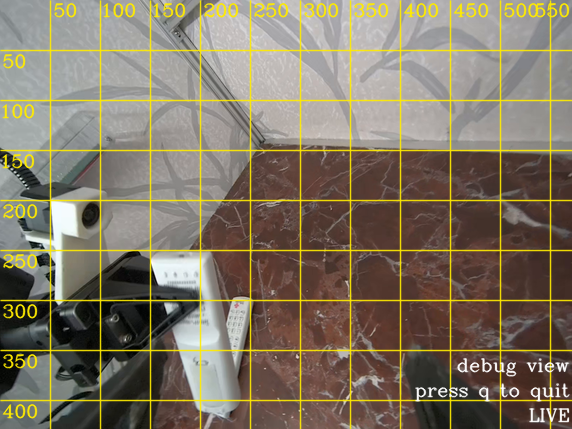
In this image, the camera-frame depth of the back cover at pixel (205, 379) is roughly 23.2 centimeters.
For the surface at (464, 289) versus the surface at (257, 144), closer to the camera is the surface at (464, 289).
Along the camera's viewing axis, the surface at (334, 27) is 42.2 centimeters out.
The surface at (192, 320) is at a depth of 20.8 centimeters.
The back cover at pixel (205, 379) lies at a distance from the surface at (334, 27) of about 51.6 centimeters.
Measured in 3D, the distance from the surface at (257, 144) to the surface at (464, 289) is 72.5 centimeters.
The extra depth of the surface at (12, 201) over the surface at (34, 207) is 33.5 centimeters.
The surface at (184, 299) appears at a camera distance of 19.5 centimeters.
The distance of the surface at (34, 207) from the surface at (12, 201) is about 52.7 centimeters.
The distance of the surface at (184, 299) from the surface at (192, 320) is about 2.6 centimeters.
